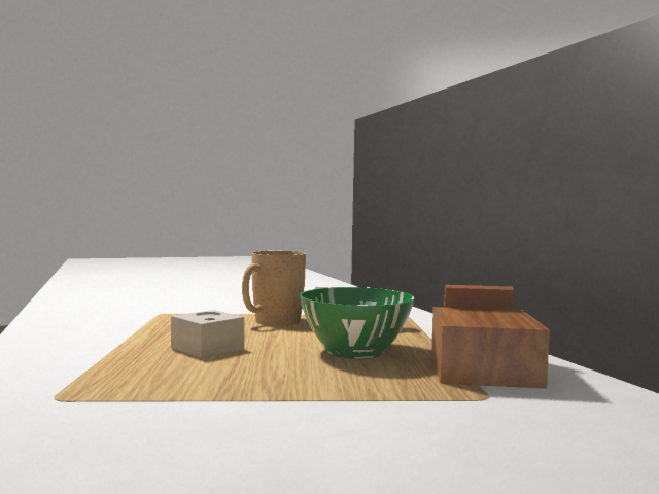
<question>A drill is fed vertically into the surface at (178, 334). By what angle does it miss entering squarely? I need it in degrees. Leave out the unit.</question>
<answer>90</answer>
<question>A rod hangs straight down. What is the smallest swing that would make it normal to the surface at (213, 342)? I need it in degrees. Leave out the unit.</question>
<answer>90</answer>
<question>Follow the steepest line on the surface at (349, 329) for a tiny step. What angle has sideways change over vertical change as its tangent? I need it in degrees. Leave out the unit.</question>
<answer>26</answer>
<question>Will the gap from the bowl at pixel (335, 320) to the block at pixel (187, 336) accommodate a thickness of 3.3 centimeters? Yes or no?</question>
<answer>yes</answer>
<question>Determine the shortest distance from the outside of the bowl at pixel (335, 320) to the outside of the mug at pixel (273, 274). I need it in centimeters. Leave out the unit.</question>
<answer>8.9</answer>
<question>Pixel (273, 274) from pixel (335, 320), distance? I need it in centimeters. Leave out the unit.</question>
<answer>19.9</answer>
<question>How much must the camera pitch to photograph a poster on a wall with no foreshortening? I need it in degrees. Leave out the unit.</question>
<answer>4</answer>
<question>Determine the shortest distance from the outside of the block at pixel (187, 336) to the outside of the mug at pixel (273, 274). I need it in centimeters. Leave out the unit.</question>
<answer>7.2</answer>
